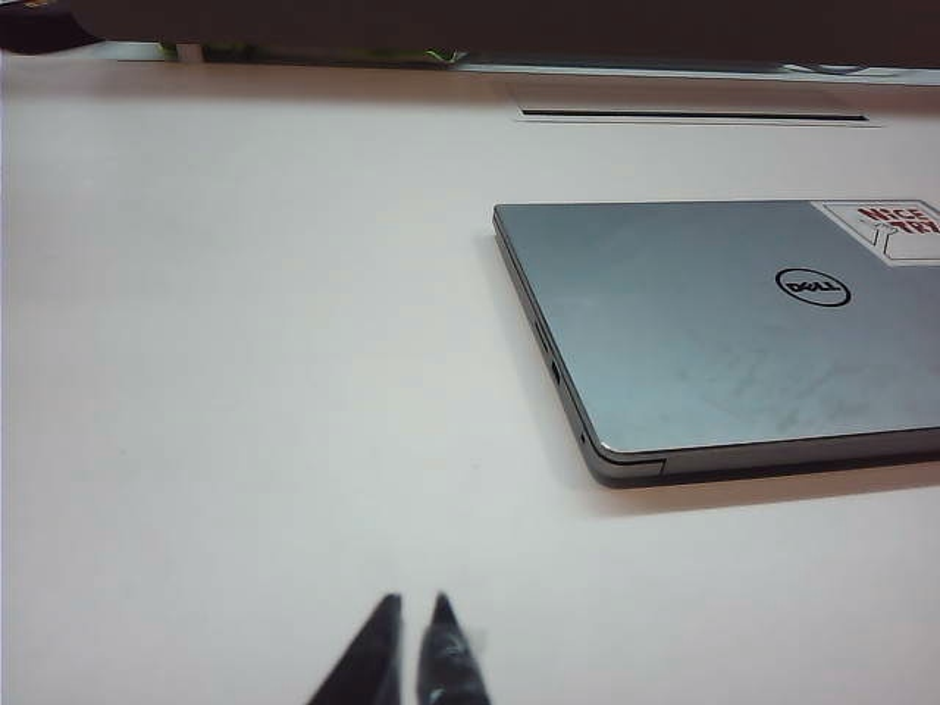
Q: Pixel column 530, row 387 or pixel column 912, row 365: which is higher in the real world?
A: pixel column 912, row 365
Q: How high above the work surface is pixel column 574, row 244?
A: 0.019m
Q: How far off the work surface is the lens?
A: 0.209m
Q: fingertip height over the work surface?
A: 0.120m
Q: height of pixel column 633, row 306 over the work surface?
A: 0.020m
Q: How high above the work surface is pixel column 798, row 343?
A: 0.020m
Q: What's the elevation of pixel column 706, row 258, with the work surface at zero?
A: 0.020m
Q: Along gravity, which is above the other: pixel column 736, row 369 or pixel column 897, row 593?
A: pixel column 736, row 369
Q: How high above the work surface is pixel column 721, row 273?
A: 0.019m
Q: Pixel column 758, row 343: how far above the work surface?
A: 0.020m
